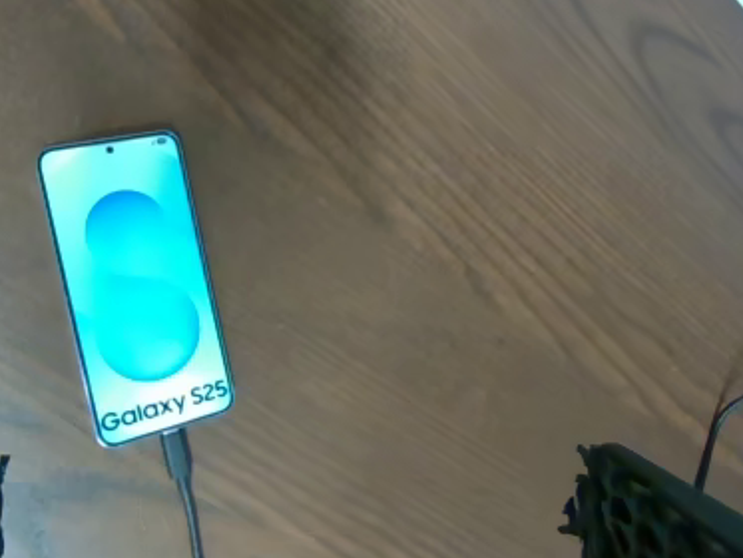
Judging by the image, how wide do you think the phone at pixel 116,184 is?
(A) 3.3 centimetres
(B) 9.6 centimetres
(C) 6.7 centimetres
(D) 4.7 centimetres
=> C
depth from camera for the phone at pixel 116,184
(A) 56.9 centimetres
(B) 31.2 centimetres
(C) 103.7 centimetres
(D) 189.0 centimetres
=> B
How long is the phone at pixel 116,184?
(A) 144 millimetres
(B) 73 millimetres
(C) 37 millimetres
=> A
